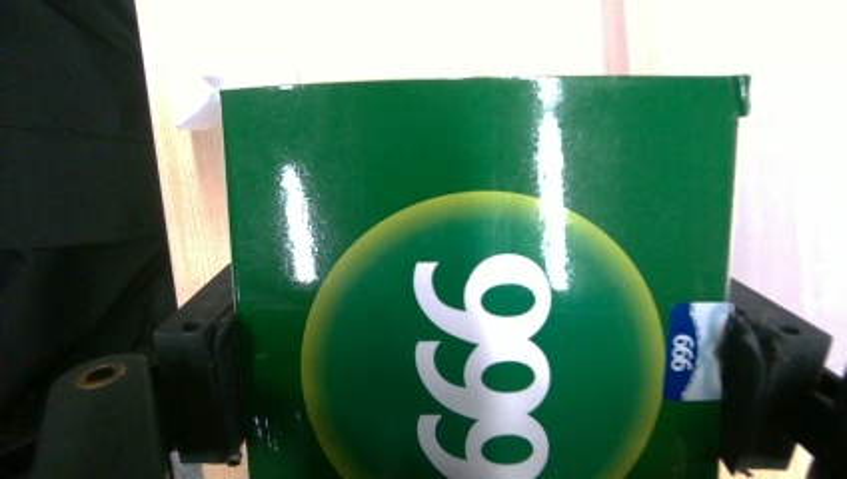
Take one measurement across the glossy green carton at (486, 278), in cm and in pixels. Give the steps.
Actual size ≈ 7.9 cm
Edges: (234, 278), (726, 278)
Size in pixels = 726 − 234 = 492 px
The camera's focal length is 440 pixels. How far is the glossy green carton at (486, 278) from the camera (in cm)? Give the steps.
Distance = focal length × actual size ÷ size in pixels = 440 × 7.9 ÷ 492 = 7.1 cm
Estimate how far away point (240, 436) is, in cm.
7.4
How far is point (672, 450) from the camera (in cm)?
7.3
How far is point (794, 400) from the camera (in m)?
0.065
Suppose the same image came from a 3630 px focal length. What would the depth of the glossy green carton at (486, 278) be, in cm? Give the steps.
Distance = focal length × actual size ÷ size in pixels = 3630 × 7.9 ÷ 492 = 58.3 cm
